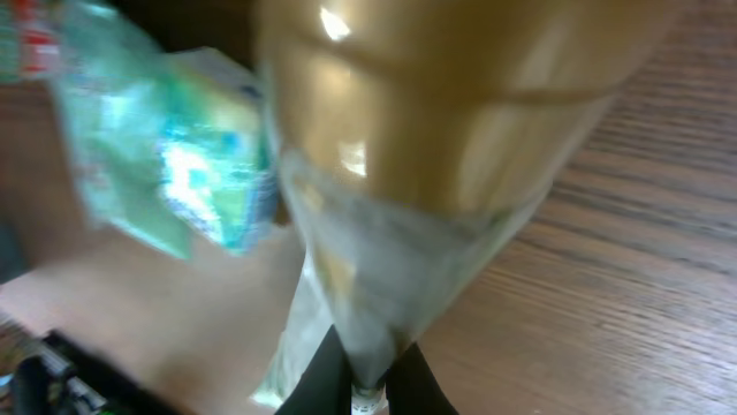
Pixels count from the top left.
Prompt: camera to the spot at pixel (145, 108) distance pls
I need it in inches.
Response: 5.7 inches.

Prompt: camera to the spot at pixel (279, 321) distance pls
I need it in inches.
Response: 8.8 inches.

Prompt: camera to the spot at pixel (62, 380) distance pls
I need it in inches.
Response: 18.0 inches.

Prompt: camera to the spot at pixel (509, 187) distance pls
I need it in inches.
Response: 5.1 inches.

Prompt: camera to the spot at pixel (404, 55) distance pls
I need it in inches.
Response: 4.5 inches.

Prompt: camera to the spot at pixel (504, 179) distance pls
I need it in inches.
Response: 5.0 inches.

